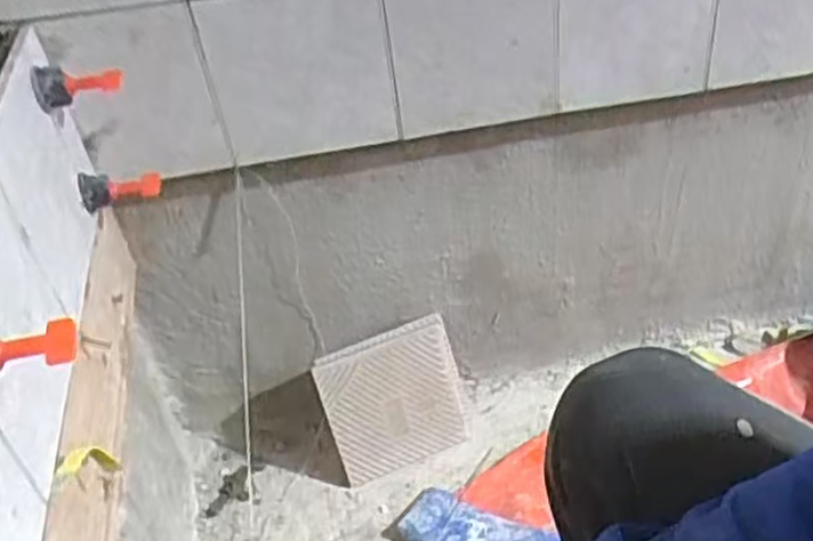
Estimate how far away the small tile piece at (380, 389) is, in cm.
93.5
